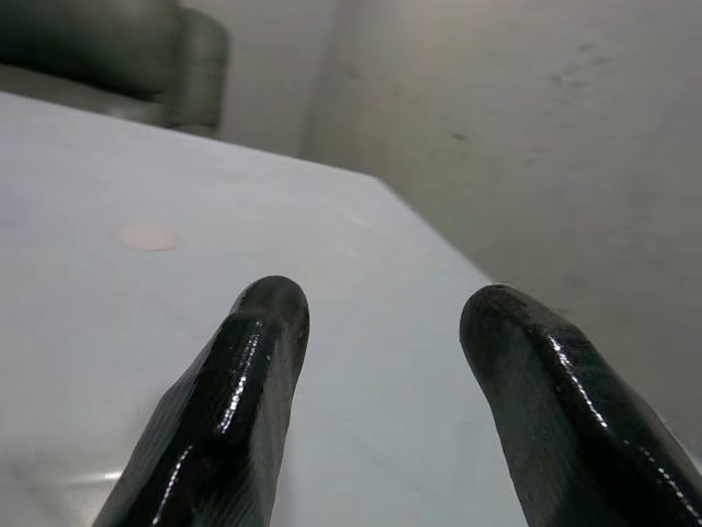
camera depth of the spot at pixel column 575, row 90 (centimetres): 80.0
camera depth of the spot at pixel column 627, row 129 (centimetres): 78.4
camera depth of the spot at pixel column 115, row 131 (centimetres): 79.2
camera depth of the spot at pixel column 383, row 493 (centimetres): 21.0
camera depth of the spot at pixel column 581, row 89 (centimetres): 79.7
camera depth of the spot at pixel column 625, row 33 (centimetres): 78.6
